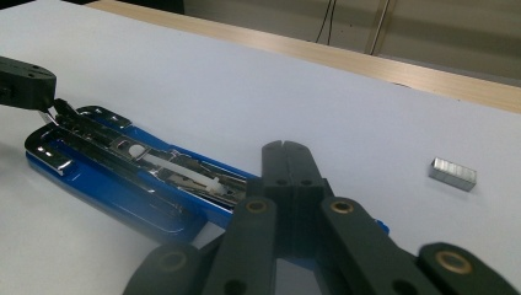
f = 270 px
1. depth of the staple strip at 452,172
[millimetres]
Approx. 167 mm.
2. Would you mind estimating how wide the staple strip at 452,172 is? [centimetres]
Approx. 1.4 cm.
